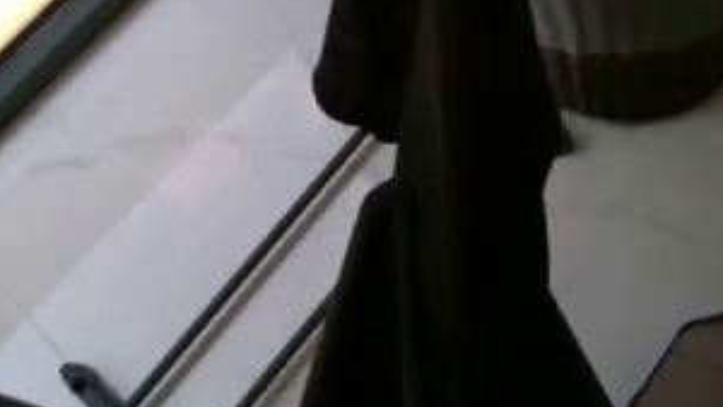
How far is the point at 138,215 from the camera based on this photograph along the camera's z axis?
1085mm

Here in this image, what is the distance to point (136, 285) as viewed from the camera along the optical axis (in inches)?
40.98

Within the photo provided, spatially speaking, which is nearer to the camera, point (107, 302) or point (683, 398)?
point (683, 398)

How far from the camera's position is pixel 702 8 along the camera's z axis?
0.850 m

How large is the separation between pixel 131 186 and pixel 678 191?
0.729m

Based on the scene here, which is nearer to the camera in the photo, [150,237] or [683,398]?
[683,398]

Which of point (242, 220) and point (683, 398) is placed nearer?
point (683, 398)

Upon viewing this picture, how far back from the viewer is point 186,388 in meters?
0.968

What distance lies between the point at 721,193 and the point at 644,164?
0.098m

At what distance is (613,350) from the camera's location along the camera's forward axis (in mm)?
915

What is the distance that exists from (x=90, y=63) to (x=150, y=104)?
143 mm

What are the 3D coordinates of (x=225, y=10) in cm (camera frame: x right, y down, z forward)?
(-20.6, -29.2, 120.1)

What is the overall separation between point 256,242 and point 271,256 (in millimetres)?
30

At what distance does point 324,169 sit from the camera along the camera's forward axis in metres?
1.059

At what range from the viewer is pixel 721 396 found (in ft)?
2.252

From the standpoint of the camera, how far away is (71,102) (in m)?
1.193

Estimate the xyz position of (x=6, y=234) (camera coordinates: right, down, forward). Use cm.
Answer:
(-50.5, 4.5, 111.7)

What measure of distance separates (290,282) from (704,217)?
0.517m

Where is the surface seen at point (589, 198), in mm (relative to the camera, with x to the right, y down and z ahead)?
(288, -6, 998)

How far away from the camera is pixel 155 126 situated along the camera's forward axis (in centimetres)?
114.3

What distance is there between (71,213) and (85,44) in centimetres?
29.2
